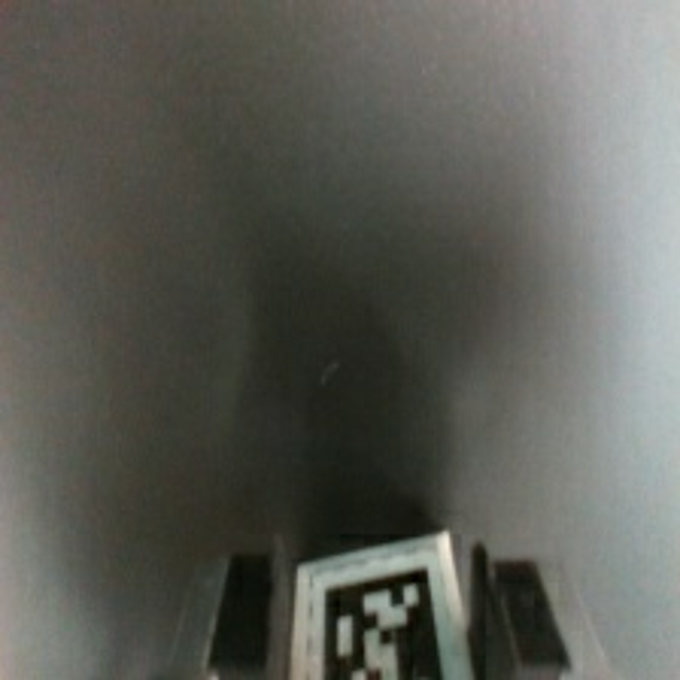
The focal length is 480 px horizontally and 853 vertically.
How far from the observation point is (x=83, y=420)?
0.090m

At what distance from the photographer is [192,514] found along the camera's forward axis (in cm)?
9.6

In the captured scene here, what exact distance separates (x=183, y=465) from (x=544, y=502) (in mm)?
72

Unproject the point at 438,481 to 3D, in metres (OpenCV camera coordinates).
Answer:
(0.019, 0.016, 0.096)

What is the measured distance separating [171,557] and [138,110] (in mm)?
50

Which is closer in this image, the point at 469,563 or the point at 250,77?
the point at 250,77

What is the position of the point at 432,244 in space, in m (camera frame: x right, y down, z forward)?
(0.015, -0.009, 0.084)

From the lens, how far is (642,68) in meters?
0.079

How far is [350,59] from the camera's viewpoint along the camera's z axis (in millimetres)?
77

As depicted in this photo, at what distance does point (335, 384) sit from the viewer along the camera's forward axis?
9.0 centimetres

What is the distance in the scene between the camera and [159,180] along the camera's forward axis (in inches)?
3.17

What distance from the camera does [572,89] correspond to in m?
0.079

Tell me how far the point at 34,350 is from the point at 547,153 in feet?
0.303

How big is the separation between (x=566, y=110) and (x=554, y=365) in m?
0.026

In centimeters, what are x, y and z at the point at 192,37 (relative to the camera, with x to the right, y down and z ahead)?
(-2.4, -2.6, 7.6)

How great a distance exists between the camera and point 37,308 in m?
0.085

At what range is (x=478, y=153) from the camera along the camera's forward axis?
3.19 inches

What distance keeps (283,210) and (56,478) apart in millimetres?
54

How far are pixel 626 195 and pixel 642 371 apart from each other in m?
0.020
